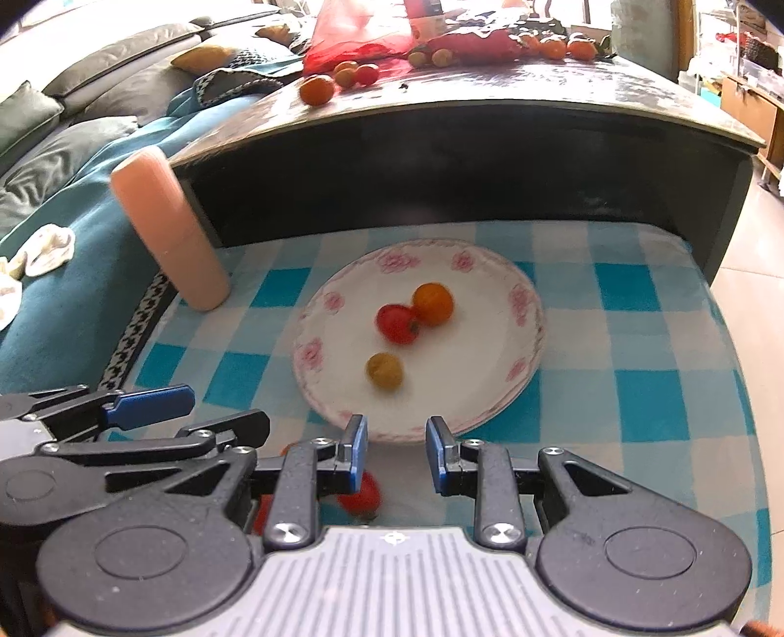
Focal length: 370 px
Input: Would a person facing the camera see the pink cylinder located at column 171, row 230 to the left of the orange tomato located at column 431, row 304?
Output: no
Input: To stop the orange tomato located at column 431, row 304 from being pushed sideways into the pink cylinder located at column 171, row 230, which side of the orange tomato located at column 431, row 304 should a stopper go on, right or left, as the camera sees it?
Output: left
